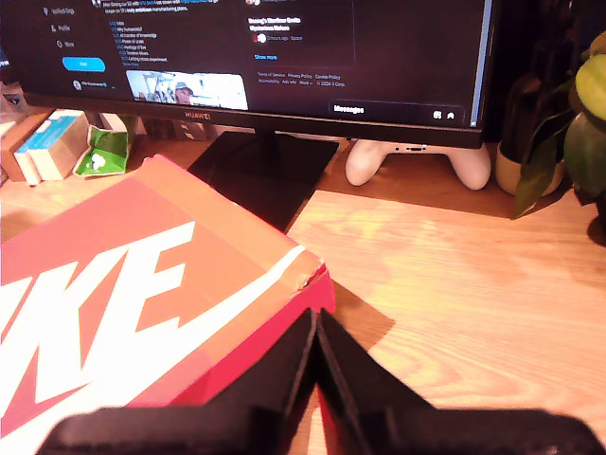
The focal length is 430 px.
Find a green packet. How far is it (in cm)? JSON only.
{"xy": [106, 156], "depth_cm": 62.0}
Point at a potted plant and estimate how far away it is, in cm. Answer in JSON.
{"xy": [579, 135], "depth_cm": 30.8}
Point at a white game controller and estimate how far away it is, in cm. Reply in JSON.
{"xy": [470, 163], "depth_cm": 46.5}
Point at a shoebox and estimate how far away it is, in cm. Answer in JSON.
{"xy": [142, 299], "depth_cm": 27.7}
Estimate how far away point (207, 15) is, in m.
0.38
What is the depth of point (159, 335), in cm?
25.5
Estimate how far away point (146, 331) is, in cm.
25.8
